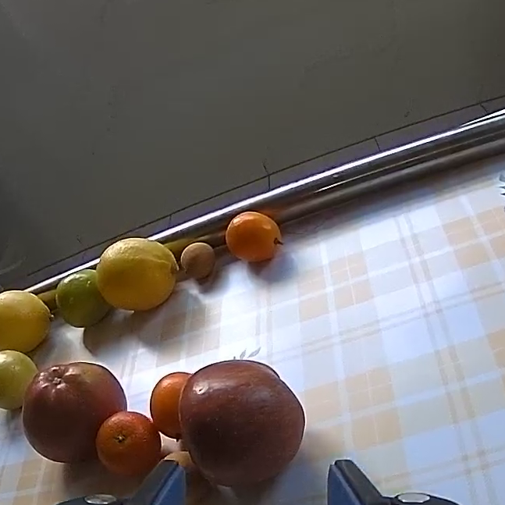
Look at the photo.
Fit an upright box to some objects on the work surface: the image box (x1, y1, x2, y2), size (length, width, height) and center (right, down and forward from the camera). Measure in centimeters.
1. reddish-brown round fruit: [180, 361, 305, 487], [5.5, 4.3, 6.0], [-0.1, 9.0, 27.3] cm

